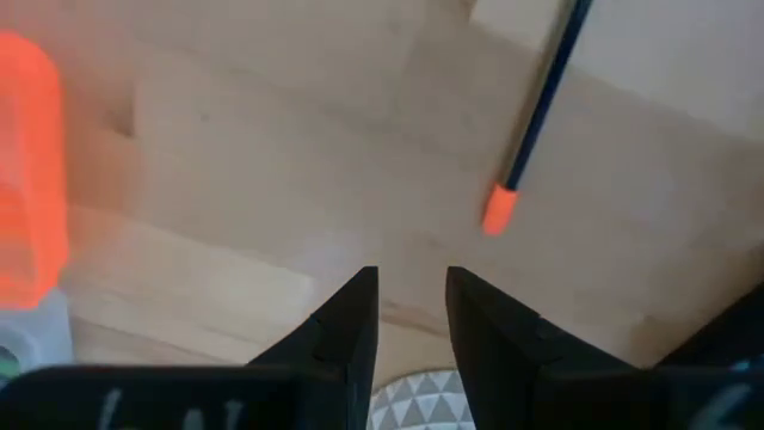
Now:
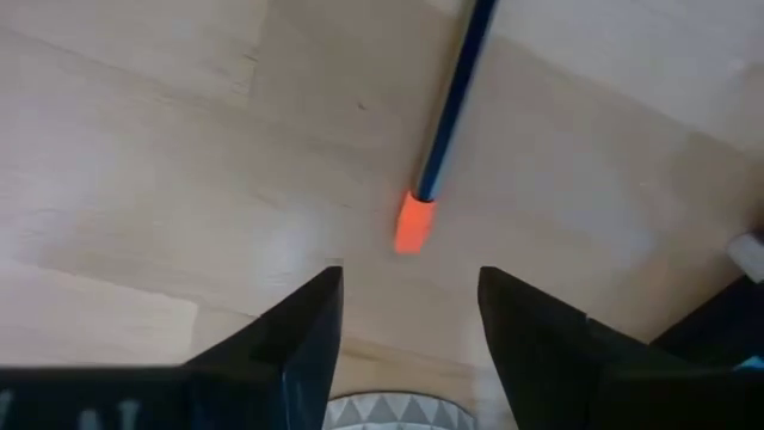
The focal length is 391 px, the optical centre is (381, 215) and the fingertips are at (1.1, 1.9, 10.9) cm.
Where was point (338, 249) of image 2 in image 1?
[435, 230]
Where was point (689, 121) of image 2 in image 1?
[731, 130]
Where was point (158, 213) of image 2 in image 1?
[295, 200]
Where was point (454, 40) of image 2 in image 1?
[540, 68]
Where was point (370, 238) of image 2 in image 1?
[462, 221]
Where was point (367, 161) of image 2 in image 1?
[466, 159]
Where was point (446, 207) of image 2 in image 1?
[527, 197]
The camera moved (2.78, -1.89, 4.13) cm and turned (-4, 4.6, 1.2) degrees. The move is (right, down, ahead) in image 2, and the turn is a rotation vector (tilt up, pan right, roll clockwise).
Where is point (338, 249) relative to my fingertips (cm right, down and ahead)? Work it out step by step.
In image 1: (435, 230)
Lens distortion: small
Corrected for the turn = (435, 230) rotated by (4, -4.6, -1.2) degrees = (403, 202)
Shift in x = 403 - 338 = 65 px
Pixels from centre = 403 - 381 = 22 px
Depth = (focal length * move right - pixels from centre * move ahead) / shift = (391 * 2.78 - 22 * 4.13) / 65 = (1086.98 - 90.86) / 65 = 996.12 / 65 = 15.3 cm
Right of the camera = (x - centre x) * depth / focal length = (338 - 381) * 15.3 / 391 = -1.7 cm
Down from the camera = (y - centre y) * depth / focal length = (249 - 215) * 15.3 / 391 = 1.3 cm
From the fingertips = (right, down, depth) - fingertips = (-1.7, 1.3, 15.3) - (1.1, 1.9, 10.9) = (-2.8, -0.6, 4.4) cm
Between the fingers? no
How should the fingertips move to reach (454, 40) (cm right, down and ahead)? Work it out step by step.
In image 1: (540, 68)
Lens distortion: small
Corrected for the turn = (540, 68) rotated by (4, -4.6, -1.2) degrees = (505, 38)
Shift in x = 505 - 454 = 51 px
Pixels from centre = 505 - 381 = 124 px
Depth = (focal length * move right - pixels from centre * move ahead) / shift = (391 * 2.78 - 124 * 4.13) / 51 = (1086.98 - 512.12) / 51 = 574.86 / 51 = 11.3 cm
Right of the camera = (x - centre x) * depth / focal length = (454 - 381) * 11.3 / 391 = 2.1 cm
Down from the camera = (y - centre y) * depth / focal length = (40 - 215) * 11.3 / 391 = -5.1 cm
From the fingertips = (right, down, depth) - fingertips = (2.1, -5.1, 11.3) - (1.1, 1.9, 10.9) = (1.0, -7.0, 0.4) cm
Between the fingers? no
